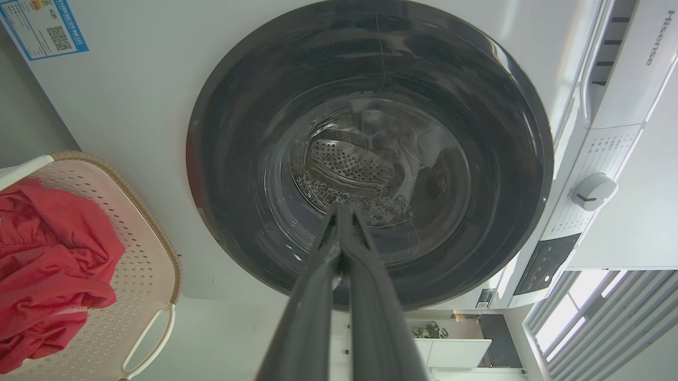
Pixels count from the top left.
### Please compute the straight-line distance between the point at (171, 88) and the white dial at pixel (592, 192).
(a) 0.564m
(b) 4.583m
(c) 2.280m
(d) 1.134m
(a)

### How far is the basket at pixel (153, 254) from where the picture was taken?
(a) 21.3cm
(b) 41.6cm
(b)

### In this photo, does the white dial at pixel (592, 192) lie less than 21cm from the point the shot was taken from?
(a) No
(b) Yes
(a)

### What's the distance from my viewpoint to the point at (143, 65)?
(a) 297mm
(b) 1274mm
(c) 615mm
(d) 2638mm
(a)

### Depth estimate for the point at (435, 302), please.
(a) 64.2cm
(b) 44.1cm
(b)

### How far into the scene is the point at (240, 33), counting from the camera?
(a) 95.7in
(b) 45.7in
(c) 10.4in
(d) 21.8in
(c)

